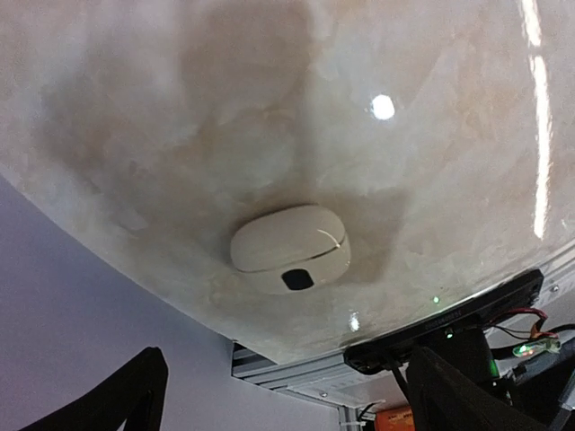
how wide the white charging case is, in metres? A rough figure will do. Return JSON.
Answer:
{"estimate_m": 0.05}
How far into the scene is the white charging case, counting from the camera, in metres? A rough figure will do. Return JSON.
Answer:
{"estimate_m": 0.13}
